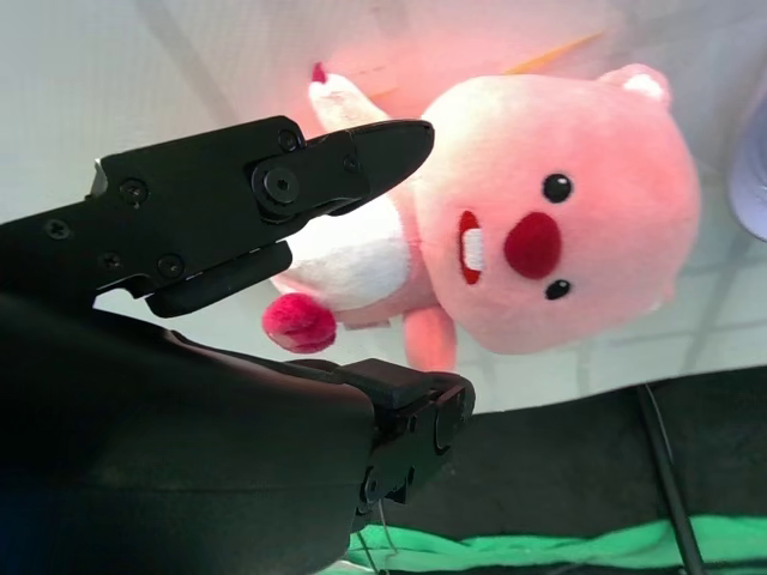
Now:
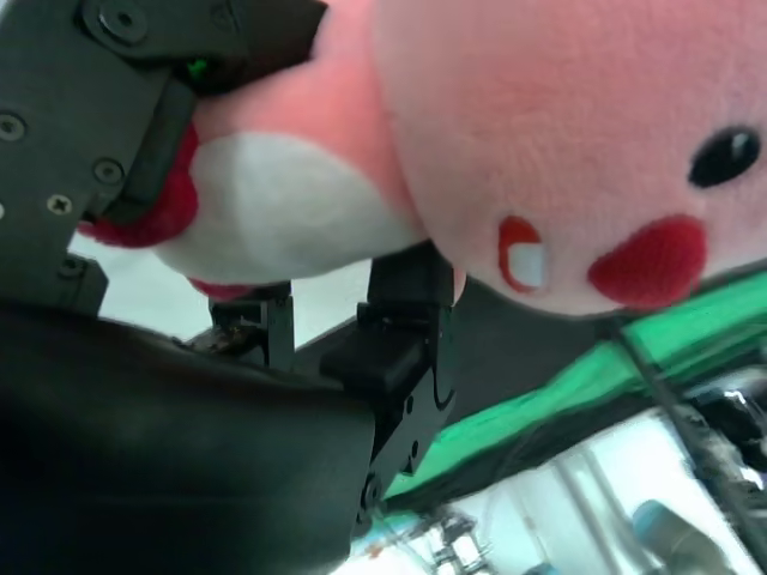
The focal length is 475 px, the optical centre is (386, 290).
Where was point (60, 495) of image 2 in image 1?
on the gripper
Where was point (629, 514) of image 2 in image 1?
out of view
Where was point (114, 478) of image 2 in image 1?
on the gripper
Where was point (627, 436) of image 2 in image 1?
out of view
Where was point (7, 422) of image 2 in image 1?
on the gripper
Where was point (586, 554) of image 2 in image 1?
out of view
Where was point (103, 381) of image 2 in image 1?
on the gripper
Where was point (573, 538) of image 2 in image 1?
out of view
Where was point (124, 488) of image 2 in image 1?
on the gripper
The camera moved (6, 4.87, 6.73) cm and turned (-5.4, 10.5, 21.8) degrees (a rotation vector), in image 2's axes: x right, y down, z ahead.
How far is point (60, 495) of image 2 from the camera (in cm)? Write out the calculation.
Match in image 1: it moves with the camera, so can't triangulate
Estimated depth: about 5.1 cm
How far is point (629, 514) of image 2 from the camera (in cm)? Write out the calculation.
Match in image 1: out of view, so can't triangulate
Estimated depth: about 88.1 cm
